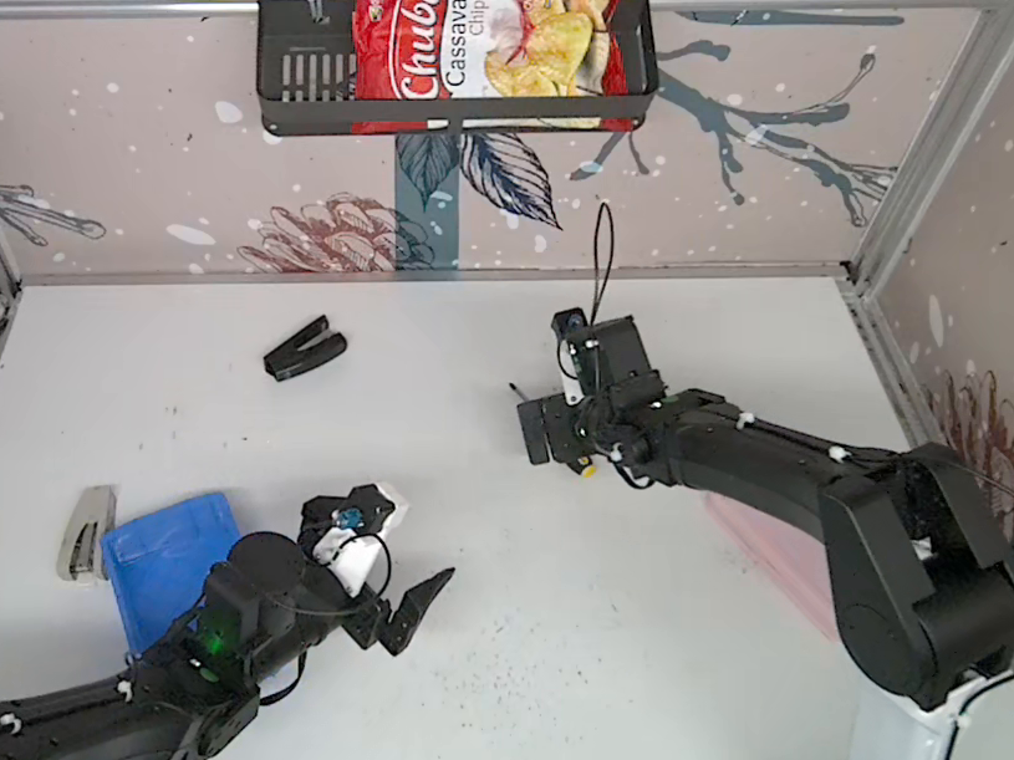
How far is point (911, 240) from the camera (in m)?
1.187
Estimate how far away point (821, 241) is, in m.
1.228
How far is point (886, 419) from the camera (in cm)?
108.9
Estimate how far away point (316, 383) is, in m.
1.116
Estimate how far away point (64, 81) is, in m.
1.056
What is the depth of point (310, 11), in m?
0.926
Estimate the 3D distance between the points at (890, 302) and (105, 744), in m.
1.163
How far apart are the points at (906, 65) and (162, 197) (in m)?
0.909
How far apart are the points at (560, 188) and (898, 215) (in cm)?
44.4
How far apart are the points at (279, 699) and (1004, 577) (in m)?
0.522
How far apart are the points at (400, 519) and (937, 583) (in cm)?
37.1
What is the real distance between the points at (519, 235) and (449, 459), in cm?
35.1
